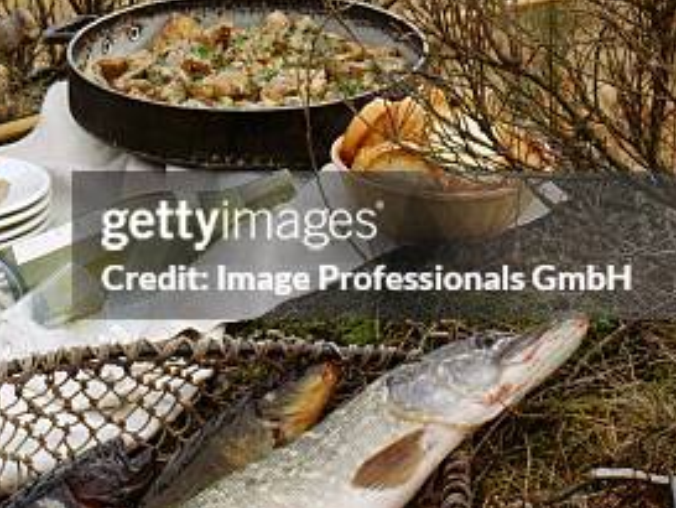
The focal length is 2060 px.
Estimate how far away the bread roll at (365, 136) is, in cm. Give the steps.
Edges: (336, 157), (388, 109)
Real size ~ 11.2 cm
Size in the image = sqrt((388 - 336)**2 + (157 - 109)**2) = 71 px
Distance = focal length * real size / size in the image = 2060 * 11.2 / 71 = 325.0 cm
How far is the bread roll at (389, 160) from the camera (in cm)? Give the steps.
Edges: (351, 165), (438, 167)
Real size ~ 13.4 cm
Size in the image = sqrt((438 - 351)**2 + (167 - 165)**2) = 87 px
Distance = focal length * real size / size in the image = 2060 * 13.4 / 87 = 317.3 cm
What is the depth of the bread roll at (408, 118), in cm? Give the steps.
Edges: (406, 98), (406, 143)
Real size ~ 7.1 cm
Size in the image = 143 - 98 = 45 px
Distance = focal length * real size / size in the image = 2060 * 7.1 / 45 = 325.0 cm
